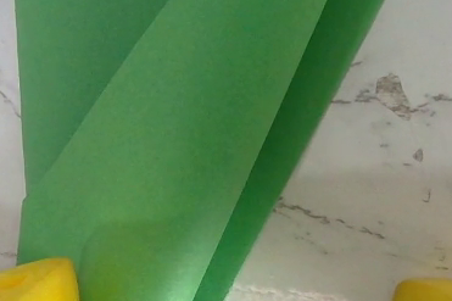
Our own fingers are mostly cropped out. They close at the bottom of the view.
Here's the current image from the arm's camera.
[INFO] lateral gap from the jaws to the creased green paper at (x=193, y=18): Left by 0.9 cm
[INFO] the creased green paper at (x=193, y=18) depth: 7.7 cm
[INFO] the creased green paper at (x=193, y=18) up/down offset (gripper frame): Up by 5.2 cm
